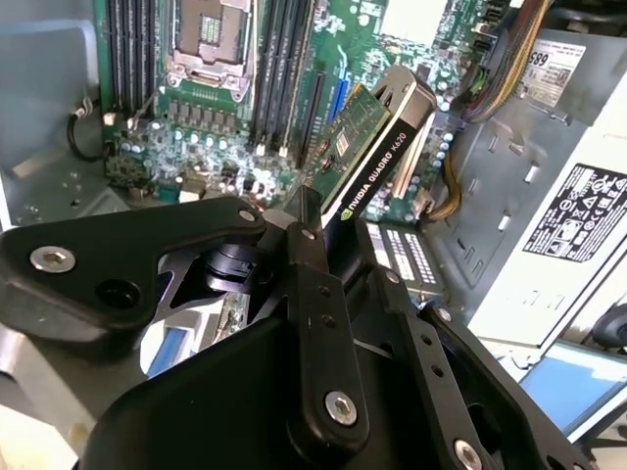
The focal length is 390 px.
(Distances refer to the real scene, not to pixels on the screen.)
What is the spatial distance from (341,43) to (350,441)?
32.4 centimetres

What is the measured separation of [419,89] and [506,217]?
0.610 feet

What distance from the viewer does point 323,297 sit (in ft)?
0.295

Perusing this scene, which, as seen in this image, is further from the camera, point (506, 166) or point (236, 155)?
point (236, 155)

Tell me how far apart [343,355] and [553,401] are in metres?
0.643

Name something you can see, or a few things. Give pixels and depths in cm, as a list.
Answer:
- gpu (377, 156): 13.3 cm

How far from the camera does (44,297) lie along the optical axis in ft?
0.204

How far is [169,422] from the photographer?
5.7cm

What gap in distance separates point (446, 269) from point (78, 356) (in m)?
0.321

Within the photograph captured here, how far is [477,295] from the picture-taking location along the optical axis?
291 millimetres

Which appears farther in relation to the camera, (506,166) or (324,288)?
(506,166)

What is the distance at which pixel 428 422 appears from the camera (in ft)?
0.226

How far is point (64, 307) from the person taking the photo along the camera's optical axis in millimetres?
62

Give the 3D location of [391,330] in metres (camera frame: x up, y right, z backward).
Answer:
(-0.024, 0.020, -0.098)

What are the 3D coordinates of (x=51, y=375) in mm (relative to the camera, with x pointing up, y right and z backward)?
(-22, -42, -61)

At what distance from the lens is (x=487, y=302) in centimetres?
28.3

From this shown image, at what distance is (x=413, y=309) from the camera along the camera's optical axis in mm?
108
